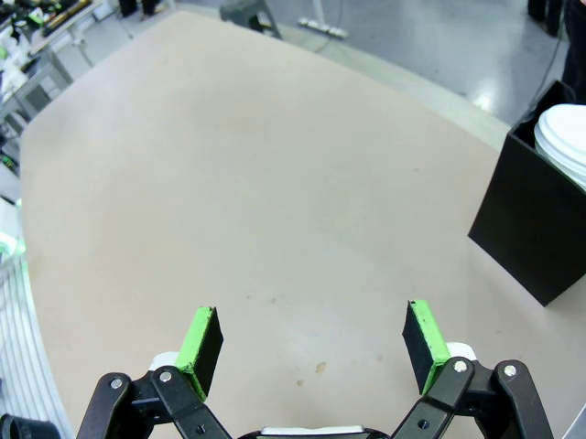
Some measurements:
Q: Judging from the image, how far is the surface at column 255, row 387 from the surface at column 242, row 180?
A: 24 centimeters
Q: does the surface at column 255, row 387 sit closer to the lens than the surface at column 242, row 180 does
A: yes
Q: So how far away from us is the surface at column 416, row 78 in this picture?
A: 179 centimeters
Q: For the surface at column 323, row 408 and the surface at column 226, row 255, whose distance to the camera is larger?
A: the surface at column 226, row 255
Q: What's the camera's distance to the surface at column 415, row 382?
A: 25 centimeters
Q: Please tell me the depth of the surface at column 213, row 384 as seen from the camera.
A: 29 centimeters
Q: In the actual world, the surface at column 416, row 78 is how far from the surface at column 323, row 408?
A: 199 centimeters
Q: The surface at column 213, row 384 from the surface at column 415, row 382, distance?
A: 18 centimeters
